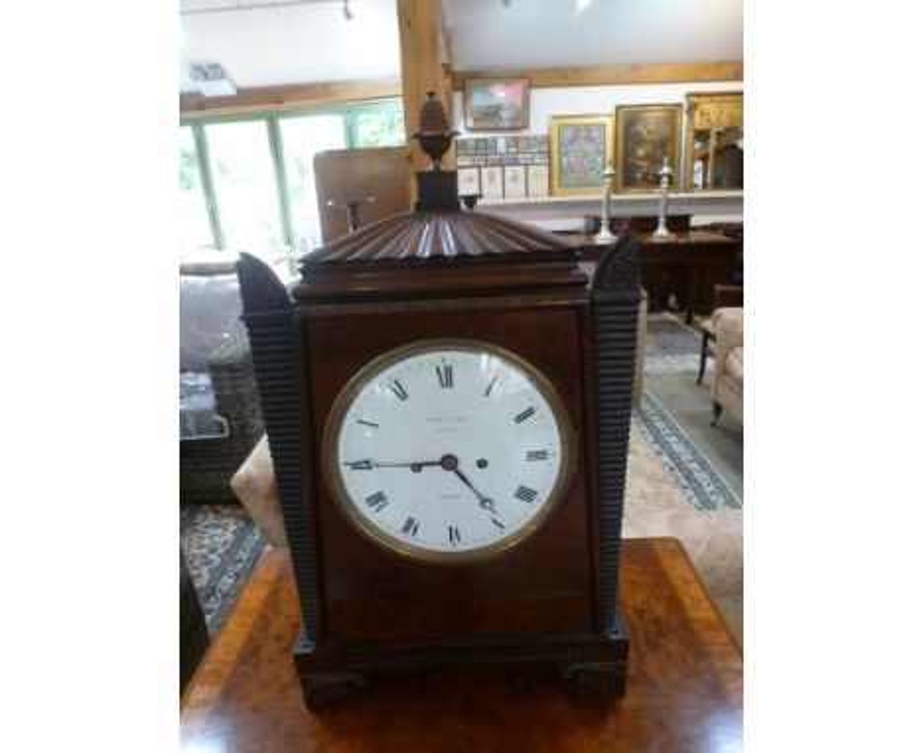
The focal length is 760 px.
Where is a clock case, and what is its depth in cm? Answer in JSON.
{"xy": [466, 304], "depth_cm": 59.2}
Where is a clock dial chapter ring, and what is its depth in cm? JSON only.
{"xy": [466, 440], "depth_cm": 61.4}
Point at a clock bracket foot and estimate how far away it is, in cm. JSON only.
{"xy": [330, 688], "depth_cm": 65.1}
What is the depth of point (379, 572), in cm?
62.8
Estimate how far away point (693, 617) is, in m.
0.740
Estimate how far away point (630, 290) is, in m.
0.591
